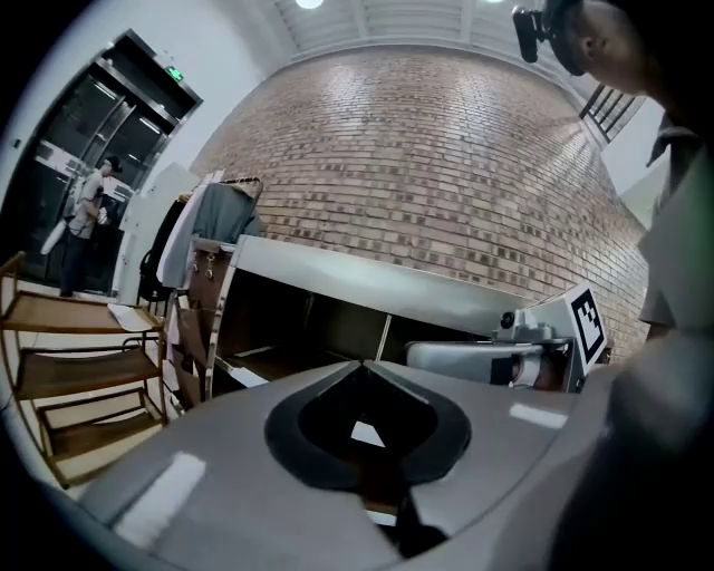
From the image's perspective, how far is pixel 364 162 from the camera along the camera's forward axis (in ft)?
3.016

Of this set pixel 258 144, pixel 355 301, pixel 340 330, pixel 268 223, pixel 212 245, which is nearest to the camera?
pixel 355 301

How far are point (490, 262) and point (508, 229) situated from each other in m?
0.240

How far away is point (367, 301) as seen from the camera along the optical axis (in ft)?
0.889

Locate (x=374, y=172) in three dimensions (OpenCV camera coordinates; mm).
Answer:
(100, -661, 893)

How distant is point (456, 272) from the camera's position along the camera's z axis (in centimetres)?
72.5

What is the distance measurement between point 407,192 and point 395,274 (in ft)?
2.530

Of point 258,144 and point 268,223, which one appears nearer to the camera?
point 268,223

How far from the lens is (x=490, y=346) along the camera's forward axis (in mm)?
97

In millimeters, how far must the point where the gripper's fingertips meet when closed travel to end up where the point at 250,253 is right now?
352

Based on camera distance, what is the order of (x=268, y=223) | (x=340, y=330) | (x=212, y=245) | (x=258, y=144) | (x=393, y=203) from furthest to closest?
1. (x=258, y=144)
2. (x=268, y=223)
3. (x=393, y=203)
4. (x=340, y=330)
5. (x=212, y=245)

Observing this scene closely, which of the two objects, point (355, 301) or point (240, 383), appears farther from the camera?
point (240, 383)

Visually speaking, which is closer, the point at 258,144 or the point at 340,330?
the point at 340,330

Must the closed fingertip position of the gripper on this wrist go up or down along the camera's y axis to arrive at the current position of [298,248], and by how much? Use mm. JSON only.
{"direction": "up", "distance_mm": 121}

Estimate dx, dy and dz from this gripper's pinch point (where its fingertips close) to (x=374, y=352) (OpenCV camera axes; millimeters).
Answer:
(61, 236, 550)

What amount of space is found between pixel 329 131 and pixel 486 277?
147.6 centimetres

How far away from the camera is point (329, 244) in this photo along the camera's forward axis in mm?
874

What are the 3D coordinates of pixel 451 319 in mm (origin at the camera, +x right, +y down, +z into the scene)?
(149, 58, 244)

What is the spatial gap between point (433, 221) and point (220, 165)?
222.8cm

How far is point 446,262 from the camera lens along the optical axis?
74.1cm

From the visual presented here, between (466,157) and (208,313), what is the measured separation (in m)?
1.438

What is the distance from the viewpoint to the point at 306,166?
3.318 feet

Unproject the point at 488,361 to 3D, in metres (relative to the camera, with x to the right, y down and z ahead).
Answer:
(0.089, 0.054, 0.091)

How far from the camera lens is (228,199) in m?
0.680

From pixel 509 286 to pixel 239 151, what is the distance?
8.311 ft

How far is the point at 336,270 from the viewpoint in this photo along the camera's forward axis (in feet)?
0.947

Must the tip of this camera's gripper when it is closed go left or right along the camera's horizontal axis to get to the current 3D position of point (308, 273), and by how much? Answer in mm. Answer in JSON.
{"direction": "left", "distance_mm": 97}
